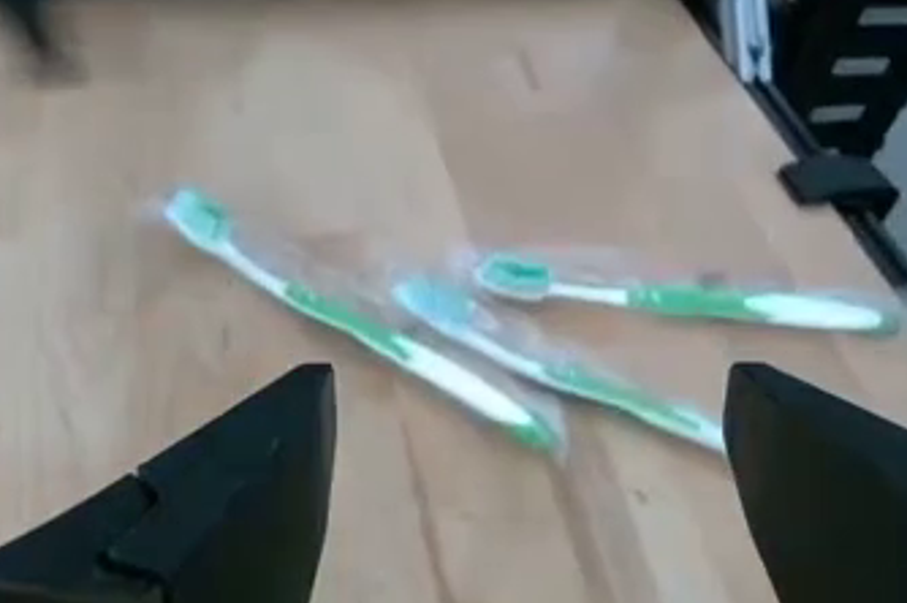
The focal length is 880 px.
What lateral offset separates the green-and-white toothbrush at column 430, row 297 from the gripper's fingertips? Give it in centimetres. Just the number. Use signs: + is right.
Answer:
-1.8
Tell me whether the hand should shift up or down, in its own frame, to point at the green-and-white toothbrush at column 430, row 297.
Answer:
down
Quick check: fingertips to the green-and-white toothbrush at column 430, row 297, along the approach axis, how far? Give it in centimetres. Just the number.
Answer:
23.6
